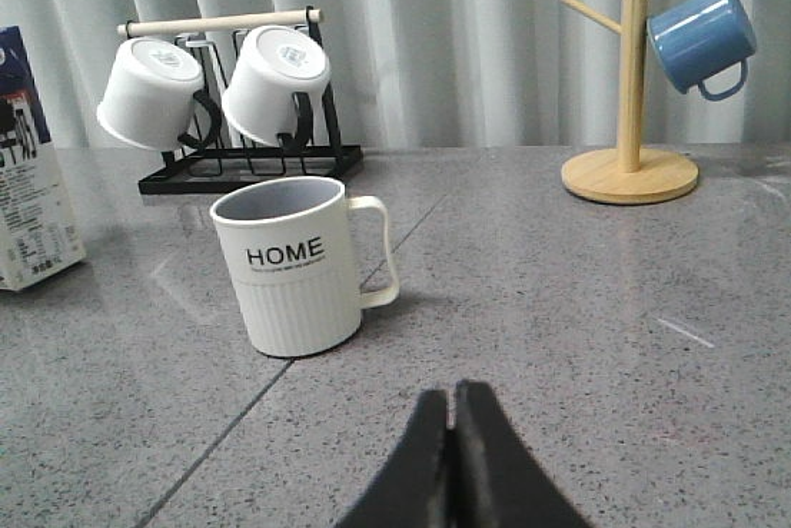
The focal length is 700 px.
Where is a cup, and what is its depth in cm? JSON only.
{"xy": [281, 228], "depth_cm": 40.8}
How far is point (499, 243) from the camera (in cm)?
58.2
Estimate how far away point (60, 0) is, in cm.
93.8
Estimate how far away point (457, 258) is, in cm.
56.4
